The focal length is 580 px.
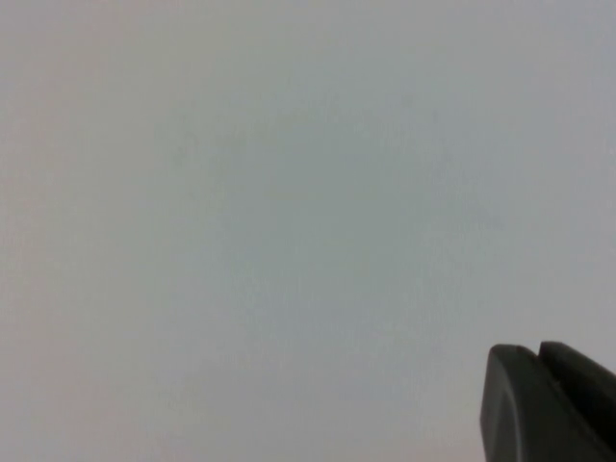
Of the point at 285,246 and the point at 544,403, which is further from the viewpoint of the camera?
the point at 285,246

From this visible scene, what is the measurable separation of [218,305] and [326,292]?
0.087m

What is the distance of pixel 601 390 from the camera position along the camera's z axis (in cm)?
9.1

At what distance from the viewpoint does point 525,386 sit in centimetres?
9.2

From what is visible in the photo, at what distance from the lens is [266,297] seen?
46.2cm

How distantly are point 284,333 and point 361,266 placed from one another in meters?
0.082

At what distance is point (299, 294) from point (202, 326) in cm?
8.2

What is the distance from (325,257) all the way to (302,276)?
0.024m

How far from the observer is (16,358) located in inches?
18.55

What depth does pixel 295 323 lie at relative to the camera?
0.465 m

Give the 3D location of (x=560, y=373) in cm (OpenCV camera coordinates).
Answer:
(4.3, 2.3, 9.8)

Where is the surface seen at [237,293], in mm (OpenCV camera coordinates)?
(-54, 43, 462)

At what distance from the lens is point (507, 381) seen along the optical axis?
9.7 centimetres

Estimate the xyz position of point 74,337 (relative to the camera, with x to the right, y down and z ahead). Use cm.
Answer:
(-18.4, 7.9, 46.8)

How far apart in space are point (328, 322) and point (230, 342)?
0.080m

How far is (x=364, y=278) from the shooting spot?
46.1cm

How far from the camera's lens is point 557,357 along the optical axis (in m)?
0.104

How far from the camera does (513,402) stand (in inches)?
3.54

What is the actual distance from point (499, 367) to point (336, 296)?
0.358 m
